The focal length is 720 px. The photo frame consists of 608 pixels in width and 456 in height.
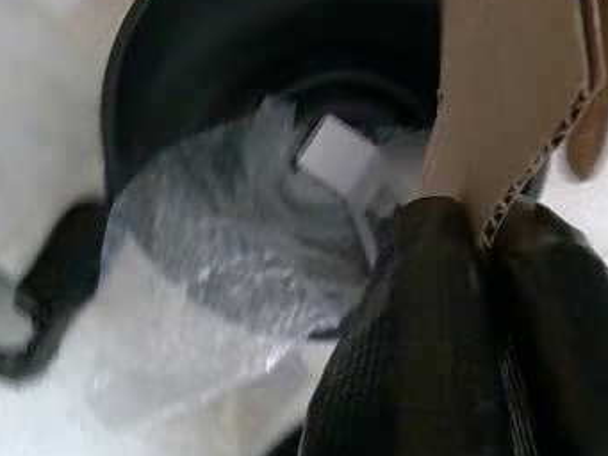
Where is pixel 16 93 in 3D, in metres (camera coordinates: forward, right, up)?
(0.796, -0.305, 0.145)

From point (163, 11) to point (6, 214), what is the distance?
36.5 cm

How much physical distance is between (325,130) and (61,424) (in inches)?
15.73

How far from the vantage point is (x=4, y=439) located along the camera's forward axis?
78.1cm

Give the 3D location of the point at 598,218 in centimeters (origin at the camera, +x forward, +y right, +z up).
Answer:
(68.4, 28.5, 0.9)

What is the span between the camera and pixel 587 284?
6.8 cm

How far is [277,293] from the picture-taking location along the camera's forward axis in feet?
1.63

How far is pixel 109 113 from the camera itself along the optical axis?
48.6 centimetres

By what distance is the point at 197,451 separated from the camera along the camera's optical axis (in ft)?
2.52

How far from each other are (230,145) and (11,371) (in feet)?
1.01

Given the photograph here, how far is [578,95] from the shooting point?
0.210 ft

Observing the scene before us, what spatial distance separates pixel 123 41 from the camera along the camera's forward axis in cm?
49.5

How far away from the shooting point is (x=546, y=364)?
65 mm

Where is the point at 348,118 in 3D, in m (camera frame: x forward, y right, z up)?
(0.756, 0.047, 0.115)

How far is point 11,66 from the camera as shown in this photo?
0.80 metres
